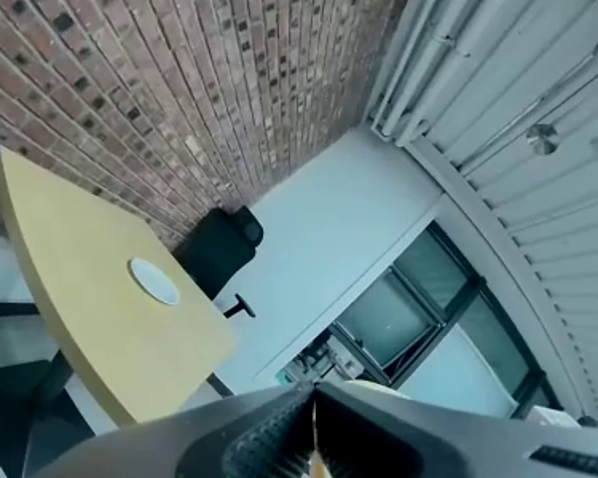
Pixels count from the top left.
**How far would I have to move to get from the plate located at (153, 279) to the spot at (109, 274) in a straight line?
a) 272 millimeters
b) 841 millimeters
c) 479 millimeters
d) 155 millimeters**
d

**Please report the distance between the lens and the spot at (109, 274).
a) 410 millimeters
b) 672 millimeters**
a

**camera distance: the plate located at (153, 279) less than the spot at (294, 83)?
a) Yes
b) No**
a

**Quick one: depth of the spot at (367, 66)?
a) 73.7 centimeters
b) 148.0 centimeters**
b

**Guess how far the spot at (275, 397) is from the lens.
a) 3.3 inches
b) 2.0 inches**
a

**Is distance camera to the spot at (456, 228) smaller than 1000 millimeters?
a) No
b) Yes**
a

